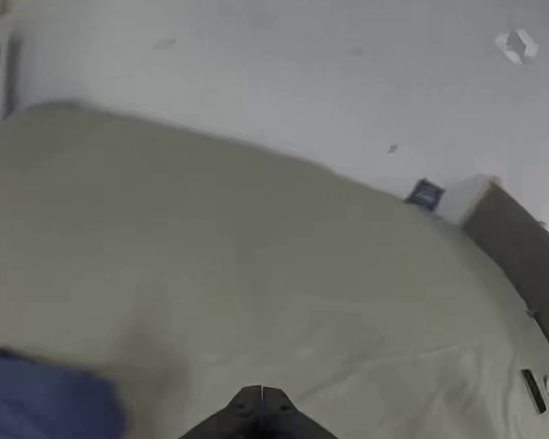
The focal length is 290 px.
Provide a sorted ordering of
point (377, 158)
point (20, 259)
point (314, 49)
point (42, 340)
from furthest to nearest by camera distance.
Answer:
point (377, 158) → point (314, 49) → point (20, 259) → point (42, 340)

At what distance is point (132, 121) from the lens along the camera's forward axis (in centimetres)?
86.9

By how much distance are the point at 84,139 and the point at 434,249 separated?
1.180 metres

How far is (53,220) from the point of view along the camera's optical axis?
38.1 cm

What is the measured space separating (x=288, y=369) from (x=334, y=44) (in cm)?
104.2

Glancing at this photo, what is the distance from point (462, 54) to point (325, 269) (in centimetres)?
114.0

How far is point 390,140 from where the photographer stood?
3.781ft

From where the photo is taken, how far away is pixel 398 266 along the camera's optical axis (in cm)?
71.8

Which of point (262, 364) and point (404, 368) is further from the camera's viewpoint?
point (404, 368)

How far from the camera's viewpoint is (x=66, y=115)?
72.3 cm

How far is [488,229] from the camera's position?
111.2cm

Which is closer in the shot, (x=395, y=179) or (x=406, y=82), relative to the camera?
(x=406, y=82)

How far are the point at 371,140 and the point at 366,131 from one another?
0.048 m

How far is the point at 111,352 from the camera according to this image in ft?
0.874

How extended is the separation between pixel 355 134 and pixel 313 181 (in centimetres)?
32.2

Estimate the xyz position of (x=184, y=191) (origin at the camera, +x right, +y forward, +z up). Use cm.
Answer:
(-19.1, 59.7, 6.3)

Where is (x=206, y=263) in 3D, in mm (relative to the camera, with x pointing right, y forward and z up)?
(-109, 444, -68)

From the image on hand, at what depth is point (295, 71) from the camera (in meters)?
0.969

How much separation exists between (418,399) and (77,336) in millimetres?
518

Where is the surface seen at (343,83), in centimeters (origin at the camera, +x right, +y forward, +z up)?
(25.7, 100.8, 52.5)

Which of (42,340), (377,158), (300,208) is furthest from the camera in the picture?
(377,158)

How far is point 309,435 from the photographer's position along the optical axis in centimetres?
6.7
